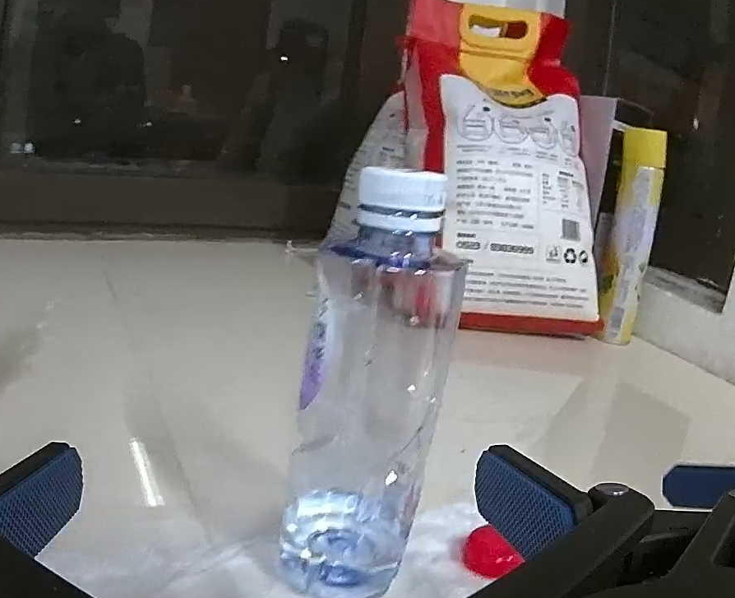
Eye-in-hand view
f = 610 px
As for the white cap at pixel [403, 193] and point [478, 118], the farther away is point [478, 118].
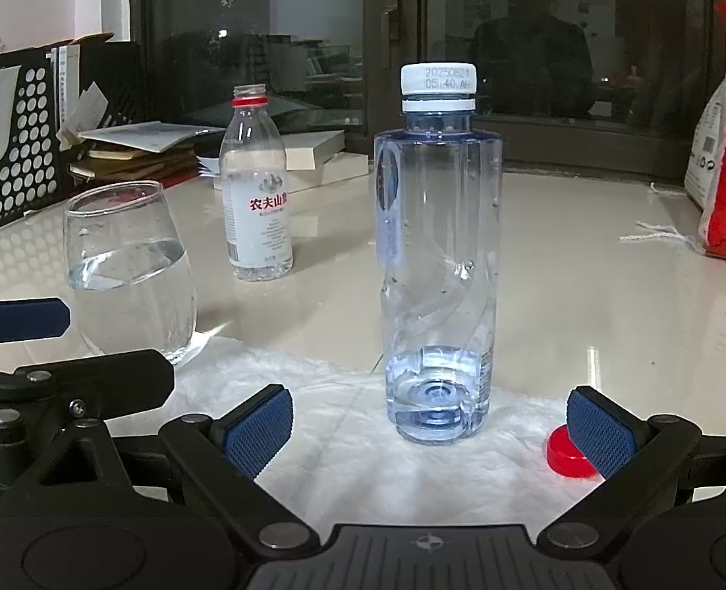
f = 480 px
As for the table at pixel [690, 317] and point [356, 242], the farther away is point [356, 242].
